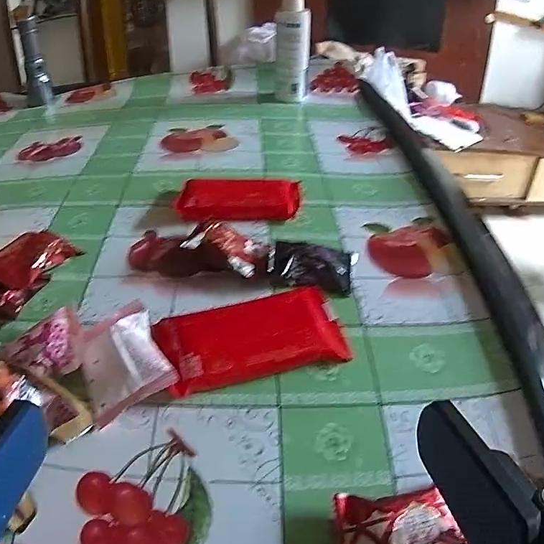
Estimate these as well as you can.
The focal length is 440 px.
Input: The length of the long red packet at <247, 341> is what?
Output: It's 10.6 cm long.
Input: Checking: how far is the small red packet at <207, 199> from my camera right now?
Output: Close to 36.5 cm.
